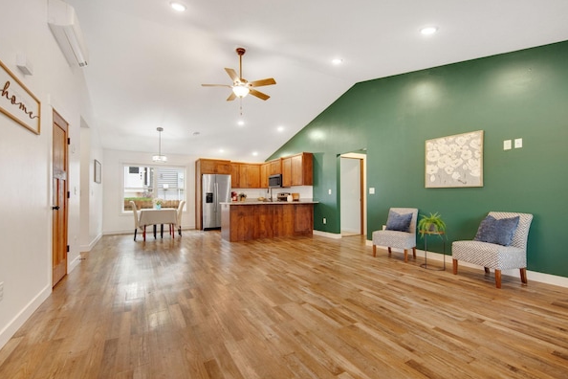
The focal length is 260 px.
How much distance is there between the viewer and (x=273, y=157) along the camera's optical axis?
9186mm

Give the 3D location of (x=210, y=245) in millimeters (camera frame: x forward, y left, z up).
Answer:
(5593, 1579, -1201)

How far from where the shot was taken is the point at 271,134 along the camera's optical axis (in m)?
7.76

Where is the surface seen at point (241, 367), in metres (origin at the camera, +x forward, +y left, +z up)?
(1.59, 0.26, -1.08)

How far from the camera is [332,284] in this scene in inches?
123

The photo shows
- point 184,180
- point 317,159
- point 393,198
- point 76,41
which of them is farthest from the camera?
point 184,180

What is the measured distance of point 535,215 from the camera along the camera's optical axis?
3.35 m

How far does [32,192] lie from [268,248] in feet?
12.2

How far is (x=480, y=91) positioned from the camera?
384cm

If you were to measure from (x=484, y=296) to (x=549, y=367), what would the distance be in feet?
4.16

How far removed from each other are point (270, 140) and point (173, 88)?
11.8 ft

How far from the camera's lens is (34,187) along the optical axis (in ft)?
7.78

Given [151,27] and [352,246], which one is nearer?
[151,27]

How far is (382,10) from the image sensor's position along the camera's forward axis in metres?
2.86

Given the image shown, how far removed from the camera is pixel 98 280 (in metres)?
3.20

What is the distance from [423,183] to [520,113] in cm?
158

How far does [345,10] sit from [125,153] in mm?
7267

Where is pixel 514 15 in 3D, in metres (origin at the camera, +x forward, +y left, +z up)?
(2.79, -2.45, 1.84)

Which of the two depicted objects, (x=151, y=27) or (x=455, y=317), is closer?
(x=455, y=317)

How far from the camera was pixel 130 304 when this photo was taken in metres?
2.50

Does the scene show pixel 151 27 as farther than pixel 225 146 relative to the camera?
No

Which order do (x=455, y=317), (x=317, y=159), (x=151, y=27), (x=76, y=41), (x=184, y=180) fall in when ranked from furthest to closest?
1. (x=184, y=180)
2. (x=317, y=159)
3. (x=151, y=27)
4. (x=76, y=41)
5. (x=455, y=317)

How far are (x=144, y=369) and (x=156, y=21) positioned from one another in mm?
3839
